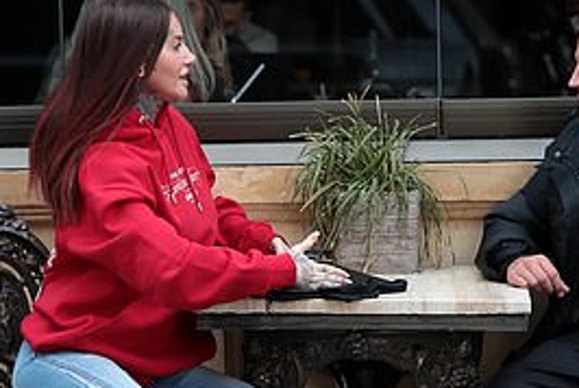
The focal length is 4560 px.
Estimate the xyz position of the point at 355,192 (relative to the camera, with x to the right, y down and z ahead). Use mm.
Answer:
(165, -3, 11354)

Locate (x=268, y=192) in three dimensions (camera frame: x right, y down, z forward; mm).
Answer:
(-54, -3, 11856)

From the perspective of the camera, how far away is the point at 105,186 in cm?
1008

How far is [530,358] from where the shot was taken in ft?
36.8

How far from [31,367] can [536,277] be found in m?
1.42

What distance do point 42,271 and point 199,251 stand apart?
1587 millimetres

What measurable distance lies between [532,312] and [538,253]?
41 cm

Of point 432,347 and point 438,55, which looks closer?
point 432,347

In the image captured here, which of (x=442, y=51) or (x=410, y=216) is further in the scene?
(x=442, y=51)

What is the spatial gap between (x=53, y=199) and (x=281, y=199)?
168cm

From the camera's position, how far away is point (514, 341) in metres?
12.0

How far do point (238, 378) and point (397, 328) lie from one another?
120 cm

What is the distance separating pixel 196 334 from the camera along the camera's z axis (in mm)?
10676

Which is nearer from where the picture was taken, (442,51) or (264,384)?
(264,384)

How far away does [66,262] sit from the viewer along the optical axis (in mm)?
10275

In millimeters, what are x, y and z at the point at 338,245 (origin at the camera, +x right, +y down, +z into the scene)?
(122, 128, 11411)

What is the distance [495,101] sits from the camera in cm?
1252

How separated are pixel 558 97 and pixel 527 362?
170 cm

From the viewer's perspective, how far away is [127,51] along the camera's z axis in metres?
10.3

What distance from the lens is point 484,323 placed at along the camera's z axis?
10.6 metres

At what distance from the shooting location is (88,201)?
398 inches
